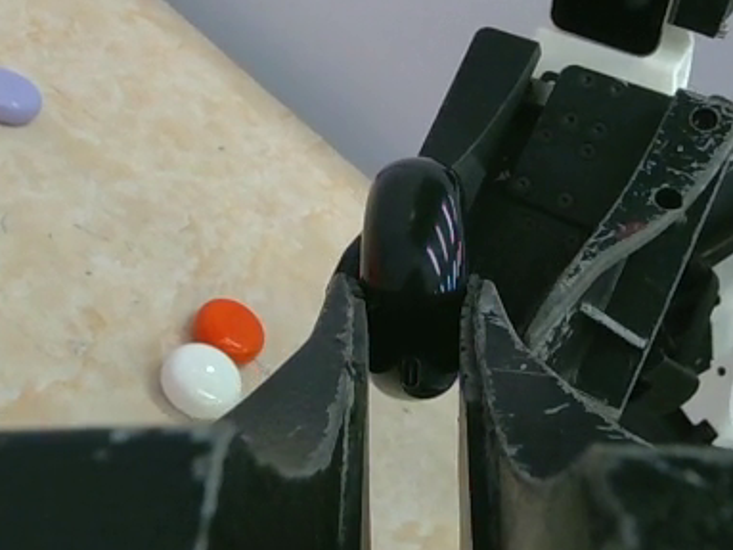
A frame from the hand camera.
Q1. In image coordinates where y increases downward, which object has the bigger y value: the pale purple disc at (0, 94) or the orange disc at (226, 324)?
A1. The orange disc

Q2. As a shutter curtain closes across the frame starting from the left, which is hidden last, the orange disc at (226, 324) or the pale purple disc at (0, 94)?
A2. The orange disc

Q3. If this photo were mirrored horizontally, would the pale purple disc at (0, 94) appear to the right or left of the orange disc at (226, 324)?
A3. Right

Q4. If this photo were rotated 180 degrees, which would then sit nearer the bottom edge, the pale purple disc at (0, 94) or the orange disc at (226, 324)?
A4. The pale purple disc

